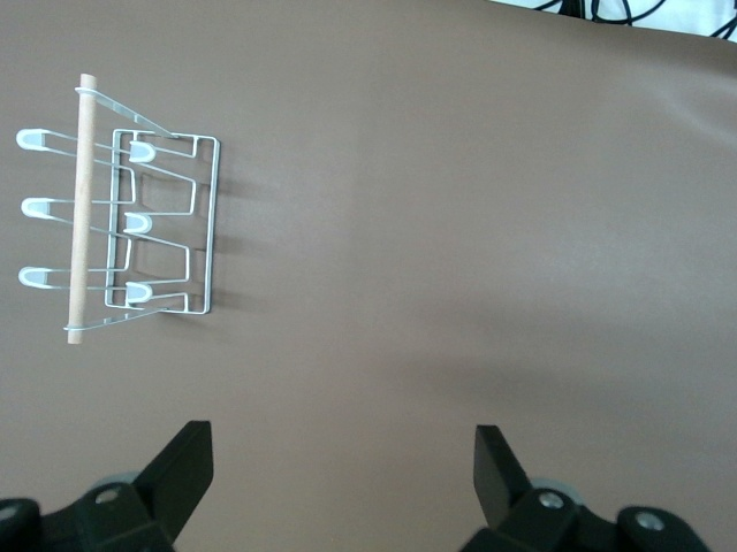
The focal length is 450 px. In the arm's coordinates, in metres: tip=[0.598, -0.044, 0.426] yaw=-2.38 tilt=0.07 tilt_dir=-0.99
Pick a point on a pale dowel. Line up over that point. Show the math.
Pale dowel: at (85, 131)
Spot straight below the gripper: (361, 320)
Error right in the picture ≈ -0.247 m
Error up in the picture ≈ 0.197 m
Picture right, in the arm's axes = (cos(yaw), sin(yaw)) = (cos(-2.38), sin(-2.38)) = (-0.724, -0.690)
Picture up, in the arm's axes = (-sin(yaw), cos(yaw)) = (0.690, -0.724)
Move = error right × picture right + error up × picture up = -0.247 × (-0.724, -0.690) + 0.197 × (0.690, -0.724) = (0.315, 0.028) m
Target = tip + move = (0.598, -0.044) + (0.315, 0.028) = (0.913, -0.016) m
Length of the move = √(0.315² + 0.028²) = 0.316 m
Lined up before moving (within 0.02 m)? 0.316 ≥ 0.02, so no
